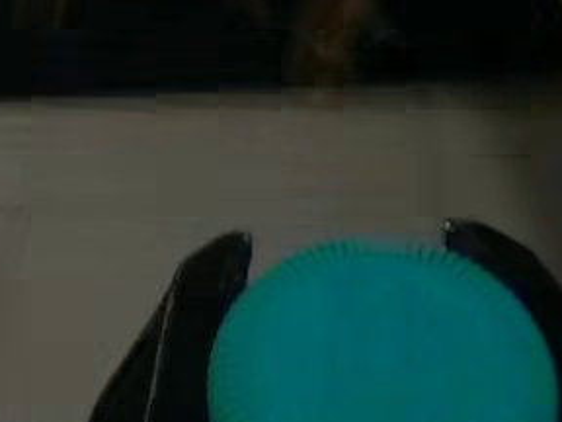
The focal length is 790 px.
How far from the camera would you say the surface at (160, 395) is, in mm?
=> The surface at (160, 395) sits about 72 mm away.
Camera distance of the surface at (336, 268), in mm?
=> Depth: 76 mm.
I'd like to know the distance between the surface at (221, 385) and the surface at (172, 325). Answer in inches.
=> Straight line: 0.4 in.
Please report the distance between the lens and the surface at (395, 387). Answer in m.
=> Around 0.067 m.
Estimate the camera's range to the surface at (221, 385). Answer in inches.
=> It's roughly 2.7 in from the lens.
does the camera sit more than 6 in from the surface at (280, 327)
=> No
